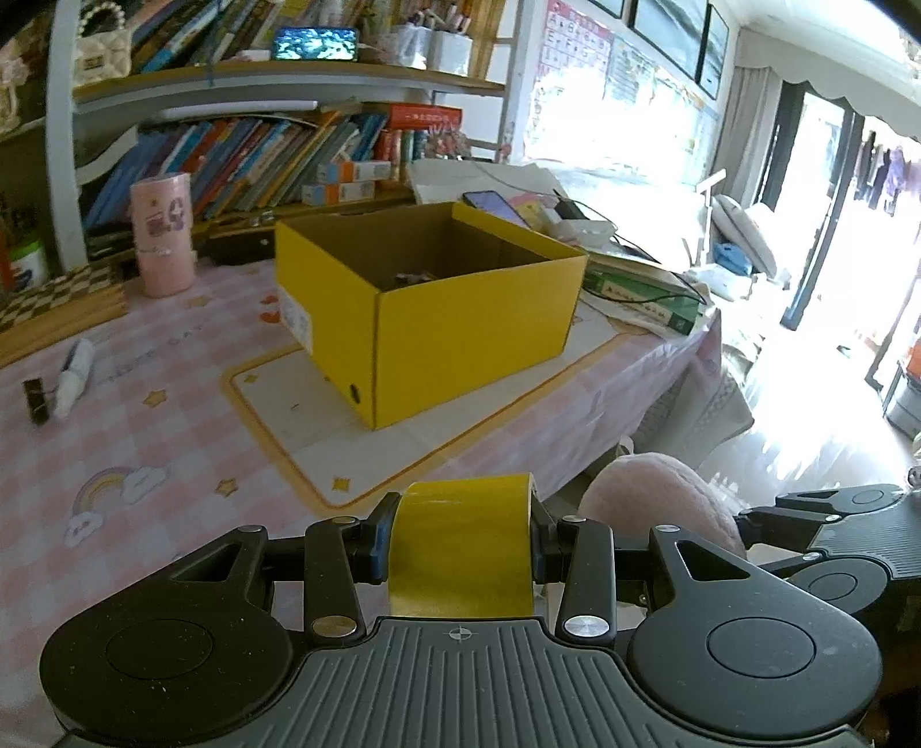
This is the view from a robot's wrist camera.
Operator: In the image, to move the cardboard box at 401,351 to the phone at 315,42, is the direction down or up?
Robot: Up.
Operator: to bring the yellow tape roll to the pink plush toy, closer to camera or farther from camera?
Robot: Farther.
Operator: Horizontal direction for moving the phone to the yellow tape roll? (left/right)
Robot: Right.
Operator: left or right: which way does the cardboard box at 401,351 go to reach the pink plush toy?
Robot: Right.
